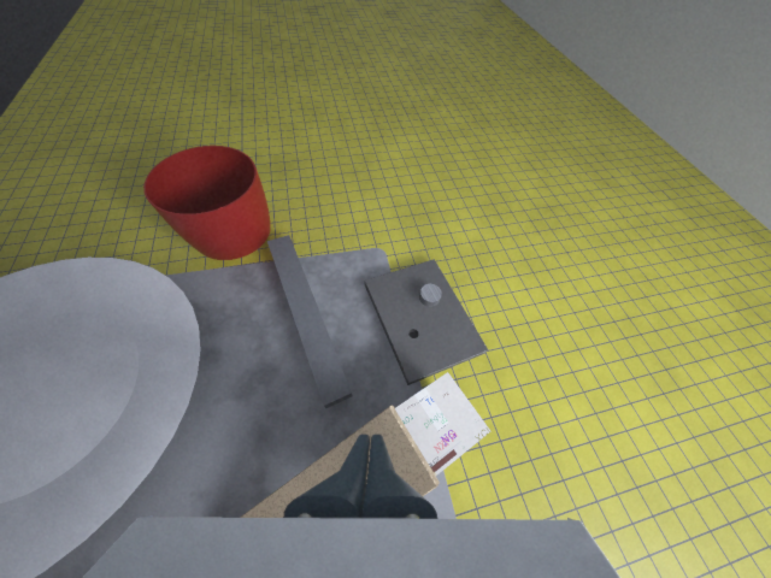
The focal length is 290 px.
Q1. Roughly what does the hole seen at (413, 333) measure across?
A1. 1 cm

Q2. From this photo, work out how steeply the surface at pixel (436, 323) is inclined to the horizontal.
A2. 0°

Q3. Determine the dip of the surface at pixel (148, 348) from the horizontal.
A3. 19°

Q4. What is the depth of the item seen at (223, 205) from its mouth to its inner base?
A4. 6 cm

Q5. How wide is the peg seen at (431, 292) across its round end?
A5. 2 cm

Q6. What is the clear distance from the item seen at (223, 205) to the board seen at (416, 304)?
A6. 11 cm

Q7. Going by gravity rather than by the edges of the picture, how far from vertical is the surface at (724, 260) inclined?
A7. 90°

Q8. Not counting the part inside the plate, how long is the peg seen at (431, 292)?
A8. 1 cm

